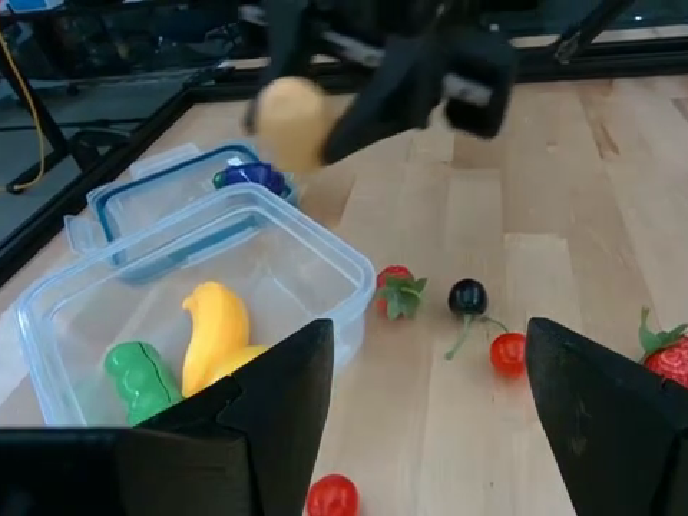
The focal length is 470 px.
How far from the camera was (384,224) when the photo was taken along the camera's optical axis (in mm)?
398

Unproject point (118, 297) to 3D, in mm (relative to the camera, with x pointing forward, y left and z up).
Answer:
(387, 178, -32)

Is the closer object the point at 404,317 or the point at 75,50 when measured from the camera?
the point at 404,317

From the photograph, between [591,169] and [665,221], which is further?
[591,169]

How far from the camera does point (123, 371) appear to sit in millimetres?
281

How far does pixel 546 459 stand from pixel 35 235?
1.547 ft

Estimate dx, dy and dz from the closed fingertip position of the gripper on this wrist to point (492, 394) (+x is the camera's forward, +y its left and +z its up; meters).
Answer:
(0.150, -0.064, -0.058)

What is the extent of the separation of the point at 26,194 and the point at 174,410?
2.789 meters

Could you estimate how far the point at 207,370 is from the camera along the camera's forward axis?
0.895ft

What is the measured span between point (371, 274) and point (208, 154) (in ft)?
1.147

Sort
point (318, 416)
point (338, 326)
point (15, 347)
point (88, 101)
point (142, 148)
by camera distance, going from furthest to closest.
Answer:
1. point (88, 101)
2. point (142, 148)
3. point (15, 347)
4. point (338, 326)
5. point (318, 416)

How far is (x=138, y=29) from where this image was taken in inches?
128.11

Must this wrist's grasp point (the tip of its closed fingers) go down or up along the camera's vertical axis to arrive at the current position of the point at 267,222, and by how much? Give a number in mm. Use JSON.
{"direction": "up", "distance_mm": 50}

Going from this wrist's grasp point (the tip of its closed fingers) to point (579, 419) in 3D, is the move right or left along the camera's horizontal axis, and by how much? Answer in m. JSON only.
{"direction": "right", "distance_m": 0.021}

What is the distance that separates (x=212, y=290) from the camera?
12.46 inches

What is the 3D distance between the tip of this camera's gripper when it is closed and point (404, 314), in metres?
0.201

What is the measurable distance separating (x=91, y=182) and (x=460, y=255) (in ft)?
1.342

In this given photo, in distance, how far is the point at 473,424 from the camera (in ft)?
0.808

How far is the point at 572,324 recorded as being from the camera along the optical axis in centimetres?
28.2

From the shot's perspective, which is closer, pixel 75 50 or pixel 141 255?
pixel 141 255

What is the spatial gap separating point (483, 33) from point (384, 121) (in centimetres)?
6.8

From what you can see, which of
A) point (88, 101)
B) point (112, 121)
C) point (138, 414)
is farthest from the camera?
point (88, 101)

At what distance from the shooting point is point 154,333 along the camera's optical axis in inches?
13.65

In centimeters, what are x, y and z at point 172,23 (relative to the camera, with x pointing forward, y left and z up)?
(302.2, 106.2, 146.7)

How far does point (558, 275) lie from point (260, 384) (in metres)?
0.293

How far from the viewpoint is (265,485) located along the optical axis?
0.068 m

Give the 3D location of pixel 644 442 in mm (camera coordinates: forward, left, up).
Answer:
(61, -42, -26)
